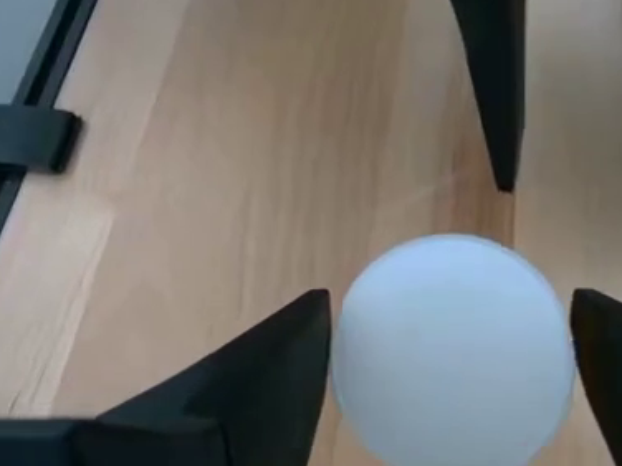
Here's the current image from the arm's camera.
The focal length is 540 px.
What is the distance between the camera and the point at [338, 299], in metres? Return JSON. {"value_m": 0.172}
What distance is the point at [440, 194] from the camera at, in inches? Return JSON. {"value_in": 6.8}
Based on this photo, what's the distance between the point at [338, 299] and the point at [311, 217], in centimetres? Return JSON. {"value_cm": 3.1}
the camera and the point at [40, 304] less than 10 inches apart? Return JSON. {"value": true}
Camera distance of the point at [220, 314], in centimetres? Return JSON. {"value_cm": 18.1}
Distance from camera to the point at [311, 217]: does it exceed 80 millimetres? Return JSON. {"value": true}
